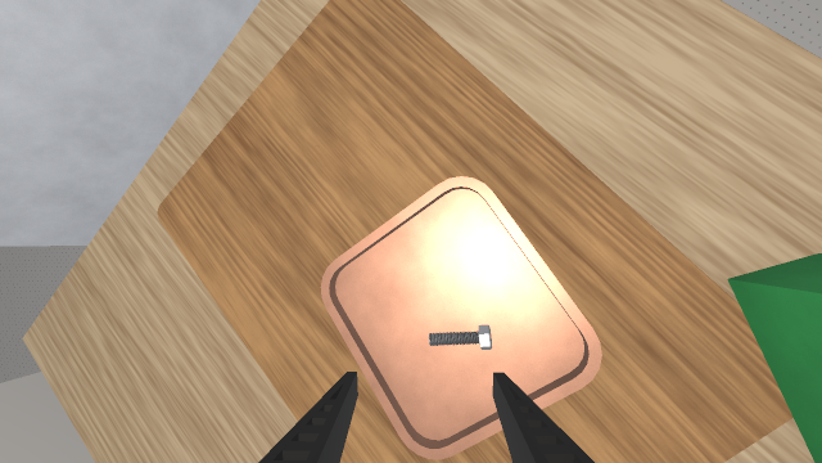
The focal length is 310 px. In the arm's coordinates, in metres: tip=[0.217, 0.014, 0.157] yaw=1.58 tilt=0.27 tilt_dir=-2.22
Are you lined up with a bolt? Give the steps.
Bolt: pixel (464, 337)
Where the gripper would land: (454, 321)
Error right in the picture ~ 0.008 m
Error up in the picture ~ -0.008 m
Picture right, in the arm's axes = (cos(yaw), sin(yaw)) = (cos(1.58), sin(1.58)) = (-0.009, 1.000)
Picture up, in the arm's axes = (-sin(yaw), cos(yaw)) = (-1.000, -0.009)
Move = error right * picture right + error up * picture up = 0.008 * (-0.009, 1.000) + (-0.008) * (-1.000, -0.009) = (0.008, 0.008) m
New position = tip + move = (0.217, 0.014) + (0.008, 0.008) = (0.225, 0.022) m
Length of the move = sqrt(0.008**2 + 0.008**2) = 0.011 m
Lined up (within 0.02 m)? 0.011 < 0.02, so yes
